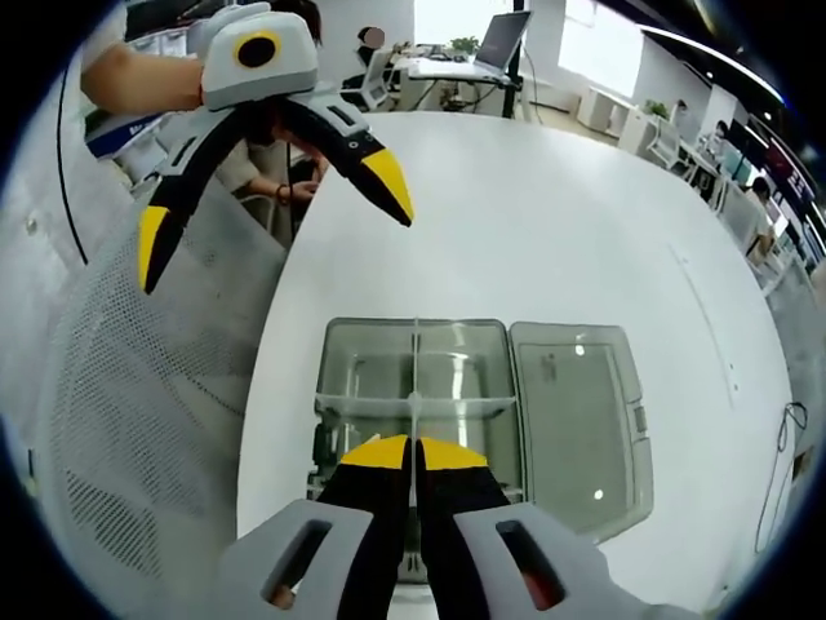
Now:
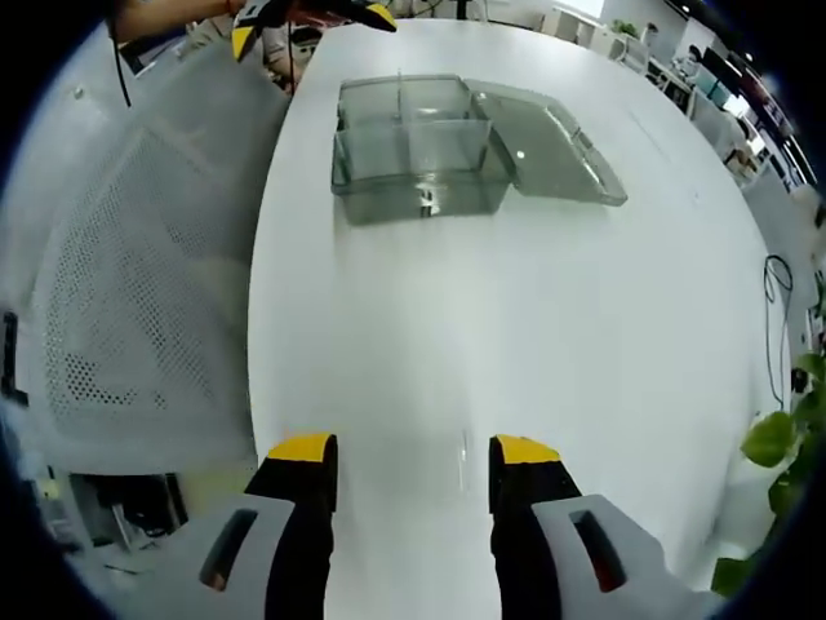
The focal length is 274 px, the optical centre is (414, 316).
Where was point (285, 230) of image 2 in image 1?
[269, 516]
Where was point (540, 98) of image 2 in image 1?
[603, 333]
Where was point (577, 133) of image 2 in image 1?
[634, 404]
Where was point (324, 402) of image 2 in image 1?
out of view
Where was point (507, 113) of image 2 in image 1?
[557, 387]
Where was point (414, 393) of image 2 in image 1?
out of view
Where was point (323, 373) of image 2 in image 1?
out of view
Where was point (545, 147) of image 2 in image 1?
[586, 453]
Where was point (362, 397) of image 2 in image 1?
out of view
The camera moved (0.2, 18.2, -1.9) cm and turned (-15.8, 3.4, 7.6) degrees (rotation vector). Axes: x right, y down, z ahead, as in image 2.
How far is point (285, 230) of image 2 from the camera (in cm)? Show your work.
Same point in image 1: (269, 516)
Lens distortion: too large to triangulate
Depth by eye ≈ 18.6 cm
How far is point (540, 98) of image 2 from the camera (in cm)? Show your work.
Same point in image 1: (603, 333)
Lens distortion: too large to triangulate
Depth by eye ≈ 20.6 cm
